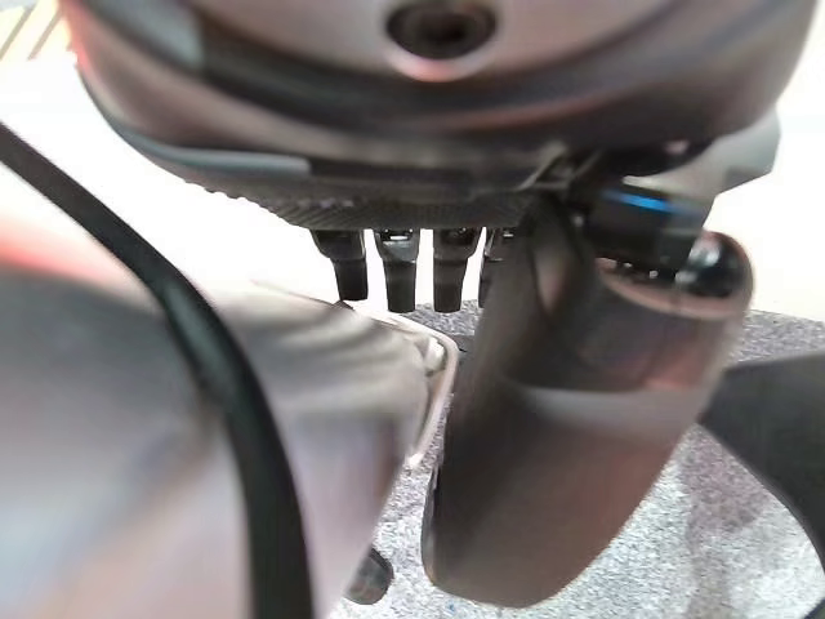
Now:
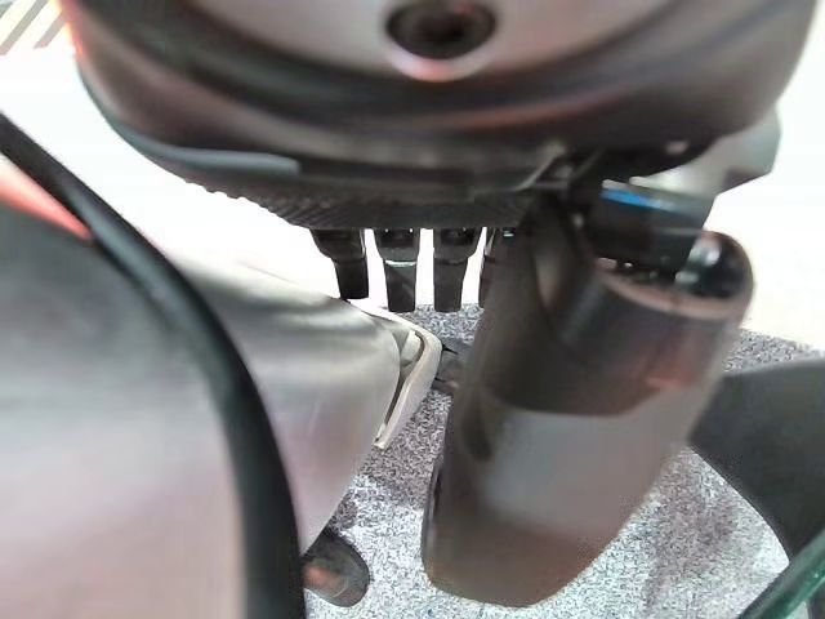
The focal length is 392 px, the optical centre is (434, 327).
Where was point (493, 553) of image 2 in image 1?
on the gripper
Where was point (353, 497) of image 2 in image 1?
hidden
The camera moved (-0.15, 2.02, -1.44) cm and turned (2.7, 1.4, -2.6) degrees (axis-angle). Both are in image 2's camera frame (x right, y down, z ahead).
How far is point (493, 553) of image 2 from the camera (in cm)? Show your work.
Same point in image 1: it moves with the camera, so can't triangulate
Depth ≈ 9.0 cm
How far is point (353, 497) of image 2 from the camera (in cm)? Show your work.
Same point in image 1: hidden, so can't triangulate
Depth ≈ 52.6 cm
